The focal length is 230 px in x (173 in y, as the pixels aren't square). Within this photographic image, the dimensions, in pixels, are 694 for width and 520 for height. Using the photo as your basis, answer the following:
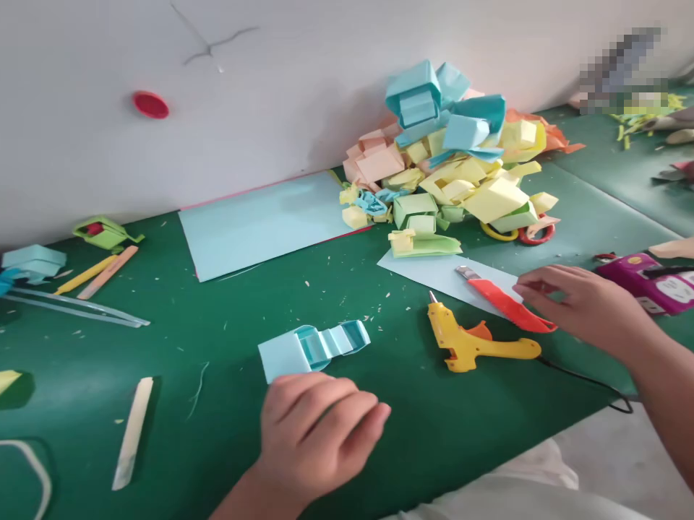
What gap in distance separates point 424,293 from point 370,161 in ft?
0.90

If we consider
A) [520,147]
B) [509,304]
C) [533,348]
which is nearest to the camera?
[533,348]

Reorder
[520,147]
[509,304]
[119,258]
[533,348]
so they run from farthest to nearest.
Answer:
[119,258] → [520,147] → [509,304] → [533,348]

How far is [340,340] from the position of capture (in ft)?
0.86

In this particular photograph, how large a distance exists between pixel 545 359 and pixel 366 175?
1.332 ft

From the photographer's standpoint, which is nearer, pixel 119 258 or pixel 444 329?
pixel 444 329

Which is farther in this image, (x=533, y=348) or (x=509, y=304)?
(x=509, y=304)

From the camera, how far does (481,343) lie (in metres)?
0.26

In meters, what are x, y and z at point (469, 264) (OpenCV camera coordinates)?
(0.186, 0.010, 0.342)

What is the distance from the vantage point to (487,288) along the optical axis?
0.31 meters

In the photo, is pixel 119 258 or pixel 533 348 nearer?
pixel 533 348

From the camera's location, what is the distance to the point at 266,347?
249 mm

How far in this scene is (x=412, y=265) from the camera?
0.35 meters

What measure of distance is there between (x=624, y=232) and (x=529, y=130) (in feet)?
0.90

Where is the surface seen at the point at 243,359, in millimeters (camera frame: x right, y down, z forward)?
(-130, 167, 295)

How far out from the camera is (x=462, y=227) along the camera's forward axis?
389 mm

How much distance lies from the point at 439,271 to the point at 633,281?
25.1 cm

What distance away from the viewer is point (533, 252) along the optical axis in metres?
0.35

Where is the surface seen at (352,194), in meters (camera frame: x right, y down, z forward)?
(0.010, -0.150, 0.399)

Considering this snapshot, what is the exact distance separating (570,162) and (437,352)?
1.885 feet

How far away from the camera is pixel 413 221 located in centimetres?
34.8

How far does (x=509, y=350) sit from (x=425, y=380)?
0.356 ft

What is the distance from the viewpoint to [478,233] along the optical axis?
380 millimetres
